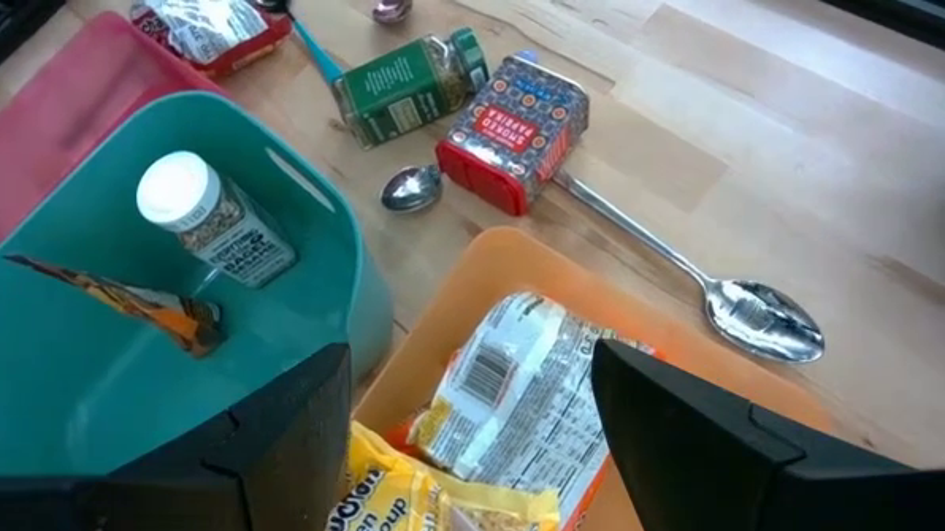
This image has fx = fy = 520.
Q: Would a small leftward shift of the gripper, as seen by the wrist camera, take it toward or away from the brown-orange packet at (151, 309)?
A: Toward
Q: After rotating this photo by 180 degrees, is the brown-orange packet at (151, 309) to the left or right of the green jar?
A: Right
